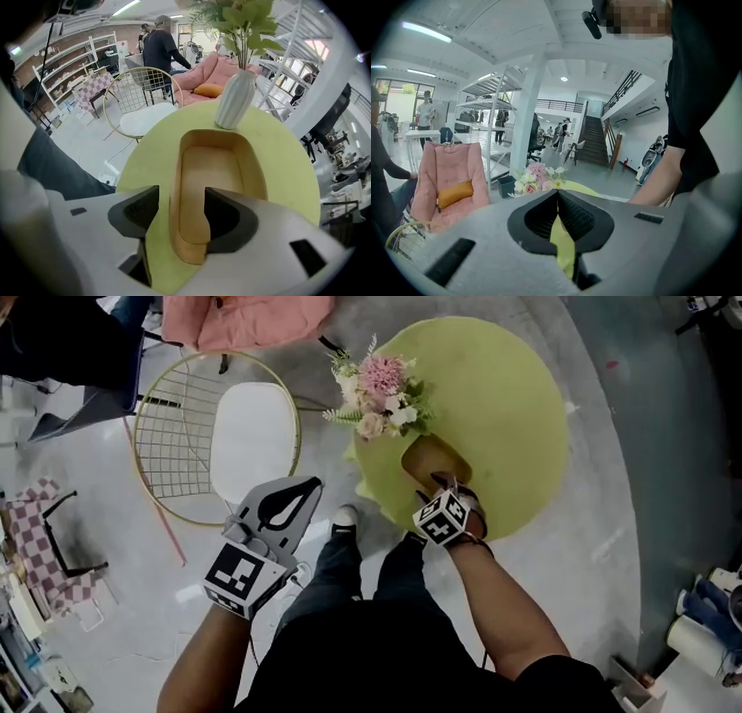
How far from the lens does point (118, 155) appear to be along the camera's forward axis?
87.7 cm

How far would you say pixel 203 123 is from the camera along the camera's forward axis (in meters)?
0.20

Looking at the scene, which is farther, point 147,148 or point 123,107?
point 123,107

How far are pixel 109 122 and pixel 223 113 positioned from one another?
0.61 metres

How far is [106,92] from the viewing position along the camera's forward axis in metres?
0.40

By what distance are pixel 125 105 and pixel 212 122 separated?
1.84 metres

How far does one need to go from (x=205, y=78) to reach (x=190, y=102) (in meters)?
0.45

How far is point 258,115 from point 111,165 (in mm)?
1249

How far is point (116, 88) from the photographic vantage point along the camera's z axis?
1.22 m

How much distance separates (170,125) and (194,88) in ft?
3.12

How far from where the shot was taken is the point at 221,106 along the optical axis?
6.38 inches

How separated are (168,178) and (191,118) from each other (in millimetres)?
143

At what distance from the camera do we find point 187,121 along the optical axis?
19.9 cm

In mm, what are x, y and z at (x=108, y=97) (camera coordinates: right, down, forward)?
(-1919, -1231, 1573)

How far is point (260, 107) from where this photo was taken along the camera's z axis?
3.076 ft

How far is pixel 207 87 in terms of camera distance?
0.78 meters

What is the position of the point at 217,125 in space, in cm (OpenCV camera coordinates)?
(7.5, -5.3, 19.7)

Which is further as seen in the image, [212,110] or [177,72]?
[177,72]

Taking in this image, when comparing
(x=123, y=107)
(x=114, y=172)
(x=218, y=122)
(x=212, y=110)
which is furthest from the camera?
(x=123, y=107)

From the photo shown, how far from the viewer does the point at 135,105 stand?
1423 mm

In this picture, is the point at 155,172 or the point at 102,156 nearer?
the point at 155,172

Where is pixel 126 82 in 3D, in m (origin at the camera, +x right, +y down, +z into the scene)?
(-1.805, -2.011, 2.035)

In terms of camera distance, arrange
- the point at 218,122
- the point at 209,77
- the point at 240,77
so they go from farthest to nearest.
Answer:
the point at 209,77 > the point at 218,122 > the point at 240,77
